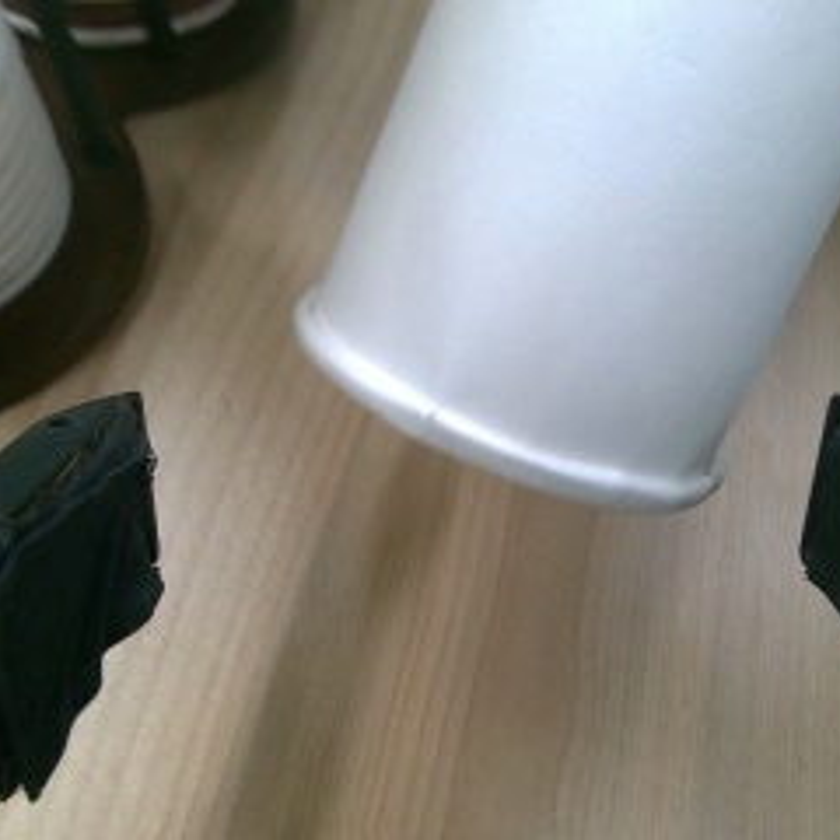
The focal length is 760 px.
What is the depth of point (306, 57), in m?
0.228
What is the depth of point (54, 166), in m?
0.172
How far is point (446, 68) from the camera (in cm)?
8.8
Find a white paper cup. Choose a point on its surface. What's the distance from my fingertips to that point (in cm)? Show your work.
Where the fingertips would meet: at (467, 470), depth ≈ 11.4 cm
White paper cup: at (628, 138), depth ≈ 8.1 cm
Forward = object depth − fingertip depth = 8.1 − 11.4 = -3.3 cm
Right of the fingertips ≈ 1.4 cm
Down from the fingertips ≈ -3.8 cm
Total distance = √(forward² + right² + down²) = √((-3.3)² + 1.4² + (-3.8)²) = 5.2 cm
